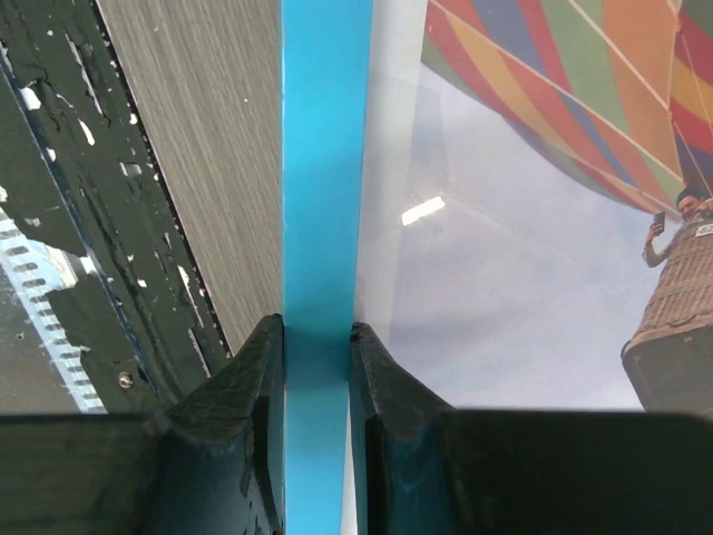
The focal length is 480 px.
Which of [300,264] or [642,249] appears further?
[642,249]

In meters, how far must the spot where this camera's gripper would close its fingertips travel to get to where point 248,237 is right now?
0.128

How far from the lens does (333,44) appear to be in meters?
0.123

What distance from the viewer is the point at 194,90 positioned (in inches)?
9.20

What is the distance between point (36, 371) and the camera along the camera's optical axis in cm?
32.0

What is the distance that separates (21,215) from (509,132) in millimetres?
273

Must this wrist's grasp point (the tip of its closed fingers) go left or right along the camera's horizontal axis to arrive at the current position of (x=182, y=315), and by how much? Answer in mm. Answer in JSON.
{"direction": "left", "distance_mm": 95}

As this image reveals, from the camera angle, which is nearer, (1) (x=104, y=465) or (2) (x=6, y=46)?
(1) (x=104, y=465)

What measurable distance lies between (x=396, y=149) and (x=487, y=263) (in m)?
0.076

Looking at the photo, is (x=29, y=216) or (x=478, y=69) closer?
(x=478, y=69)

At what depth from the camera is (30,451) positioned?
3.1cm

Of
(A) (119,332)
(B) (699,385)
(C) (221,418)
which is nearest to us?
(C) (221,418)

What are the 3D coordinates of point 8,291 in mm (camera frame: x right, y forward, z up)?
(-223, 295, -15)

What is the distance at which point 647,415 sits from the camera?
34 millimetres

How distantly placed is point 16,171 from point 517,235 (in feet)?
0.906

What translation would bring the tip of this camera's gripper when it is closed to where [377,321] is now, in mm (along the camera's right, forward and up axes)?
(23, 128, -11)

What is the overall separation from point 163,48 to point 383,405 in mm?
217

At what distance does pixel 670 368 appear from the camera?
0.268 meters

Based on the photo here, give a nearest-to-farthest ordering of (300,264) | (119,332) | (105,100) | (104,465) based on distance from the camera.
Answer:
(104,465) → (300,264) → (105,100) → (119,332)

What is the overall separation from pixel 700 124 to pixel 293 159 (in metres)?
0.190

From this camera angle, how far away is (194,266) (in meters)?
0.273

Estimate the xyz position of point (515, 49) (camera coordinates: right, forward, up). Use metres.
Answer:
(0.069, 0.212, 0.094)

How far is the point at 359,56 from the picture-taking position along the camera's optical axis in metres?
0.126

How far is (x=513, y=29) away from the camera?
20.8cm

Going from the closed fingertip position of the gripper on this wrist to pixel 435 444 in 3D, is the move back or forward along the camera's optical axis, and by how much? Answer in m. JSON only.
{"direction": "back", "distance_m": 0.105}

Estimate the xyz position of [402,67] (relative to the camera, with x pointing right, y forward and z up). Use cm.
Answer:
(2.1, 22.2, 9.1)

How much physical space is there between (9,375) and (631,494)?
0.400 metres
